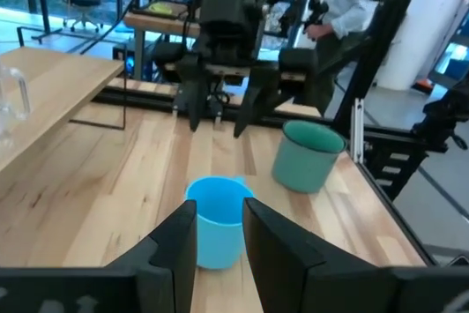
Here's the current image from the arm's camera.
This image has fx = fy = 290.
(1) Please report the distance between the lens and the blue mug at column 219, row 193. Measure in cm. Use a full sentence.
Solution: As far as I can tell, the blue mug at column 219, row 193 is 37.4 centimeters from the camera.
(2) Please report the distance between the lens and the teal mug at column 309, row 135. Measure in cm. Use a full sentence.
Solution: As far as I can tell, the teal mug at column 309, row 135 is 53.5 centimeters from the camera.
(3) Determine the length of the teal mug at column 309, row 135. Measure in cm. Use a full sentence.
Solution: Physically, the teal mug at column 309, row 135 is about 13.2 centimeters in length.
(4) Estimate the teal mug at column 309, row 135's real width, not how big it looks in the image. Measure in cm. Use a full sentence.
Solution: The breadth of the teal mug at column 309, row 135 is about 9.3 centimeters.
